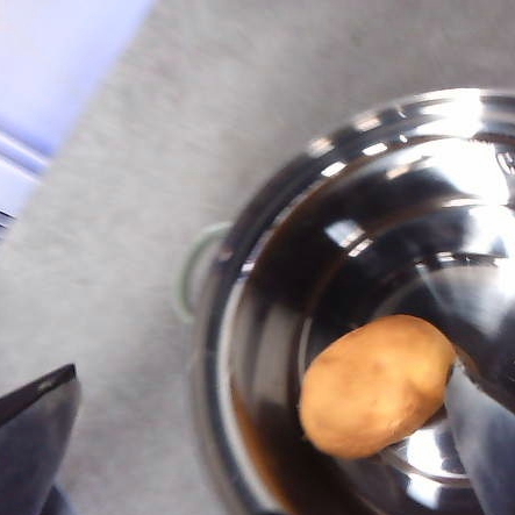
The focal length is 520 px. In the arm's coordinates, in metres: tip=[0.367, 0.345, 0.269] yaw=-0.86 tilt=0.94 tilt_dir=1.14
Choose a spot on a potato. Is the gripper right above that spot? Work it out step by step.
Potato: pixel (377, 385)
Spot straight below the gripper: (440, 465)
Error right in the image ≈ -0.011 m
Error up in the image ≈ 0.030 m
Image right, in the arm's axes = (cos(yaw), sin(yaw)) = (cos(-0.86), sin(-0.86)) = (0.652, -0.758)
Image up, in the arm's axes = (-sin(yaw), cos(yaw)) = (0.758, 0.652)
Move = error right × image right + error up × image up = -0.011 × (0.652, -0.758) + 0.030 × (0.758, 0.652) = (0.016, 0.028) m
Goal = tip + move = (0.367, 0.345) + (0.016, 0.028) = (0.383, 0.373) m
Distance to move = √(0.016² + 0.028²) = 0.032 m
Lined up (within 0.02 m)? 0.032 ≥ 0.02, so no
